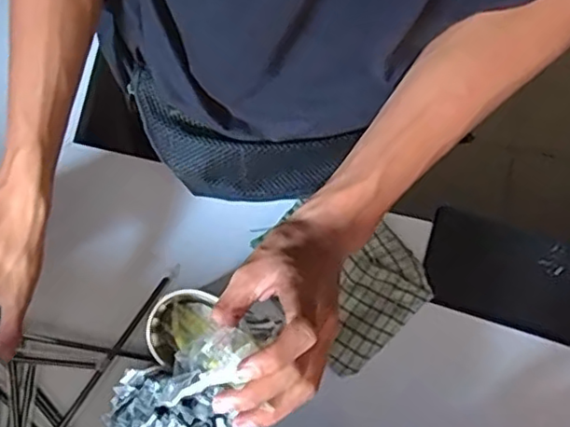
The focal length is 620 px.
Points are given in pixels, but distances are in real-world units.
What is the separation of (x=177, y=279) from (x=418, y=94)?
0.974ft

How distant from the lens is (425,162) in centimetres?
46.6

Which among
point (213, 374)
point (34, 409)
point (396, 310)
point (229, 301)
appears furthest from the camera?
point (396, 310)

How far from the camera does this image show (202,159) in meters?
0.524

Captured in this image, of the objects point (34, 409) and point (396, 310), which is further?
point (396, 310)

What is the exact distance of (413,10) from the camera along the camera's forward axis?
350 millimetres

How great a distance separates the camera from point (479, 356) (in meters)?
0.675

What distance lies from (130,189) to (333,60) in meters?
0.268

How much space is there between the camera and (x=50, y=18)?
0.431 meters

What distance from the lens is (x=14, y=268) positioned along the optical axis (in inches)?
18.58

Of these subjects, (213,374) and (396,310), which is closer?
(213,374)

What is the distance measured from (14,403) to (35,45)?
337mm

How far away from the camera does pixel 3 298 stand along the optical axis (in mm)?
476

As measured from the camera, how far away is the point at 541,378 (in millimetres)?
678

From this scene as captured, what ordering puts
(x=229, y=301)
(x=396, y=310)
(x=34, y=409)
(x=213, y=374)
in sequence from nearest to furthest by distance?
(x=213, y=374) → (x=229, y=301) → (x=34, y=409) → (x=396, y=310)

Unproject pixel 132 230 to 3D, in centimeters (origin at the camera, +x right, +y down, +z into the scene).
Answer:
(-15.4, 1.7, 60.4)

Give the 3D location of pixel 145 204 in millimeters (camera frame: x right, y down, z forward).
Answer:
(-141, -9, 608)

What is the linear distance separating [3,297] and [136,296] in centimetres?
15.1

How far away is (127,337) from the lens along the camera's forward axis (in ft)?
1.944

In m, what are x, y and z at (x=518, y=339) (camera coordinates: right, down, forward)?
(0.227, 0.126, 0.679)

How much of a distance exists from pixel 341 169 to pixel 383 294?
211 mm

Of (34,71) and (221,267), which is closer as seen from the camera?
(34,71)

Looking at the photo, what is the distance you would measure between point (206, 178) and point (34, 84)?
0.548ft
